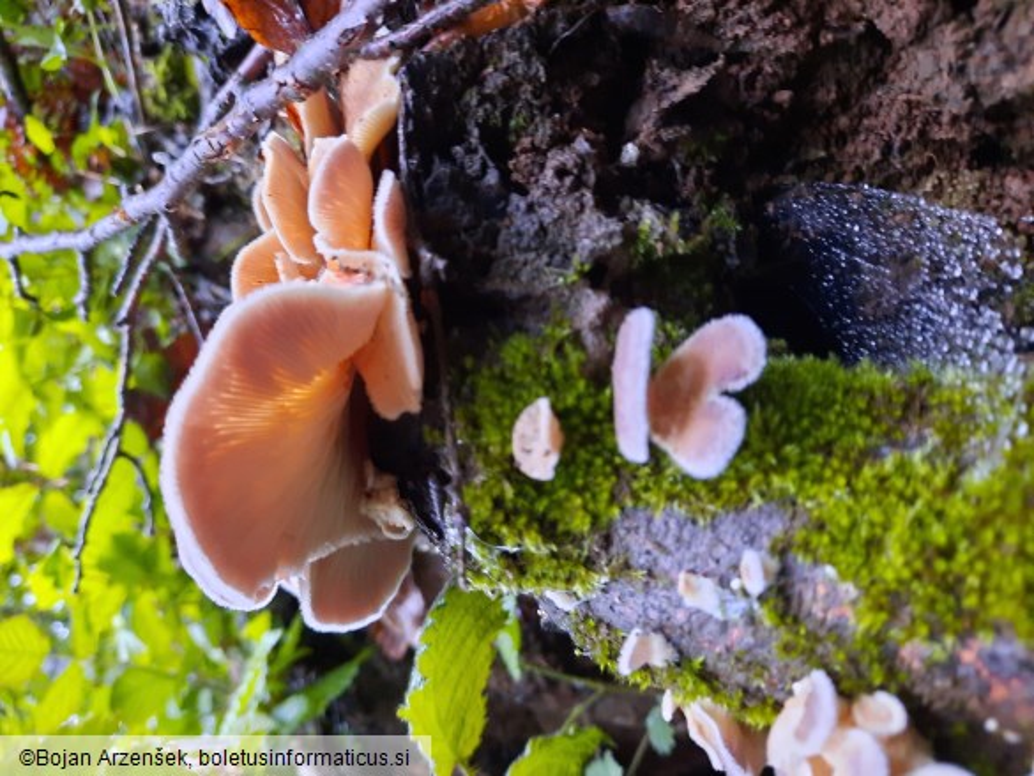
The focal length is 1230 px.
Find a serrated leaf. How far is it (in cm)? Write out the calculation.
Pixel: (317, 697)
Opposite edges: (278, 730), (368, 656)
Span in the image = √((368 - 278)² + (730 - 656)²) = 117 px
Actual span ≈ 2.9 cm
Distance from the camera = focal length × actual span / span in the image = 1230 × 2.9 / 117 = 30.5 cm
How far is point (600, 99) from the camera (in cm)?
21.9
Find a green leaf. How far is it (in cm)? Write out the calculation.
Pixel: (250, 688)
Opposite edges: (232, 734), (271, 631)
Span in the image = √((271 - 232)² + (734 - 631)²) = 110 px
Actual span ≈ 2.5 cm
Distance from the camera = focal length × actual span / span in the image = 1230 × 2.5 / 110 = 28.0 cm
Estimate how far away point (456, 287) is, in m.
0.201
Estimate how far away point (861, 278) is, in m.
0.221
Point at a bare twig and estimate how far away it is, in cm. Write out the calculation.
Pixel: (119, 393)
Opposite edges: (73, 587), (161, 227)
Span in the image = √((161 - 73)² + (587 - 227)²) = 371 px
Actual span ≈ 8.2 cm
Distance from the camera = focal length × actual span / span in the image = 1230 × 8.2 / 371 = 27.2 cm
